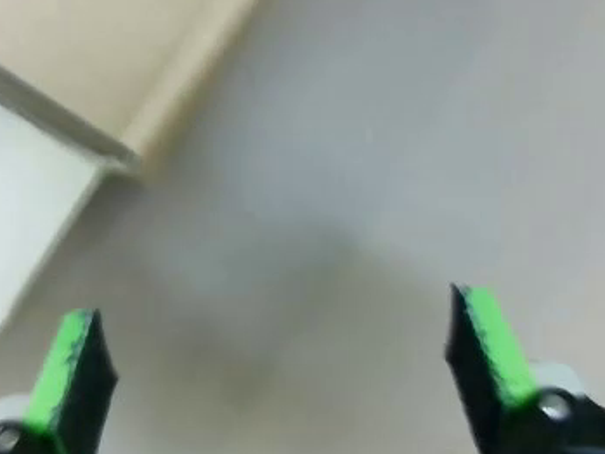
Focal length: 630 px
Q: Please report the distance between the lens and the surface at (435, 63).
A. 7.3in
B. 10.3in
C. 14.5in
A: B
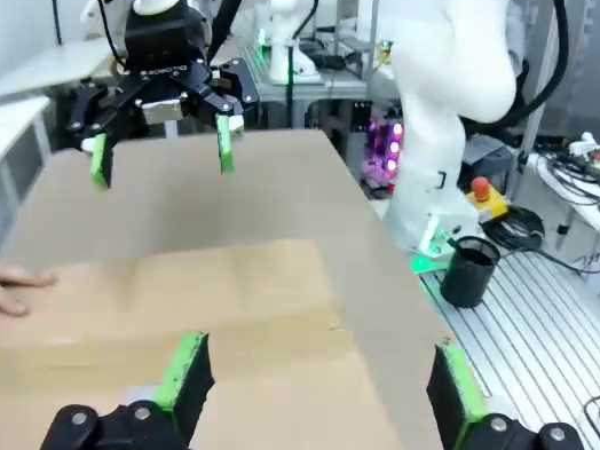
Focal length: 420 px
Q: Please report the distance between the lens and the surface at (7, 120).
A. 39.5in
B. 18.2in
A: A
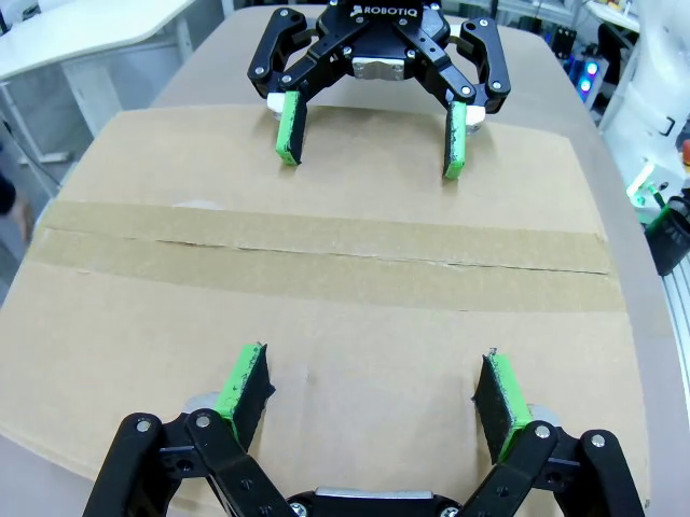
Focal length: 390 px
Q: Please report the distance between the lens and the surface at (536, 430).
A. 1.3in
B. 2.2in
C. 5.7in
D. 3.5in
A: D
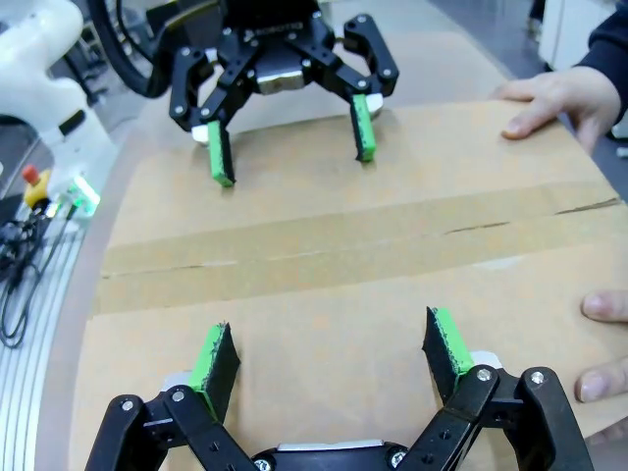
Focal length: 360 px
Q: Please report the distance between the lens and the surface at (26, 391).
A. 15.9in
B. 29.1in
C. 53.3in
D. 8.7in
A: A
